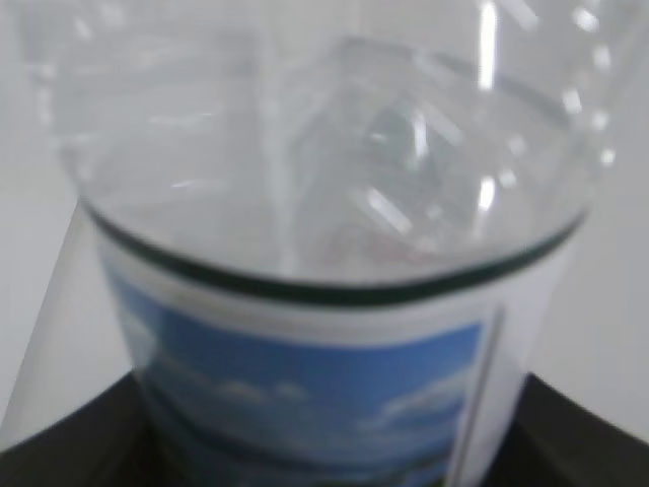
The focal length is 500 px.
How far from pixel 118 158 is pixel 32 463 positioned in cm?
23.9

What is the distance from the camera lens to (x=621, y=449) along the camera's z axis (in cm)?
6.5

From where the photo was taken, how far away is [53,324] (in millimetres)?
434

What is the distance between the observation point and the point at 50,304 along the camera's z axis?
0.449 metres

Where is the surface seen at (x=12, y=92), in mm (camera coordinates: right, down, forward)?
(-251, -105, 401)

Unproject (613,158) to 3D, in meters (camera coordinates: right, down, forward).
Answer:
(0.154, -0.035, 0.269)

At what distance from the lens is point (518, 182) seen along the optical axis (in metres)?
0.274

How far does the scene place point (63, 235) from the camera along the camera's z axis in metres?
0.481

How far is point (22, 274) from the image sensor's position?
1.392 feet

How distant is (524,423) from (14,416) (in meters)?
0.203

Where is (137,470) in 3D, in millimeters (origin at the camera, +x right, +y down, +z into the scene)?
(-25, 33, 66)

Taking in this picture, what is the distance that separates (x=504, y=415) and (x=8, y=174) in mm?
436

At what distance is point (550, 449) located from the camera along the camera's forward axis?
0.065m

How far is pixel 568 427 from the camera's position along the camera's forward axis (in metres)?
0.072

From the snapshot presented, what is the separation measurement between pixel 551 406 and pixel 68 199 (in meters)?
0.500

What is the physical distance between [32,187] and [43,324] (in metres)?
0.119

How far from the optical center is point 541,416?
75 mm
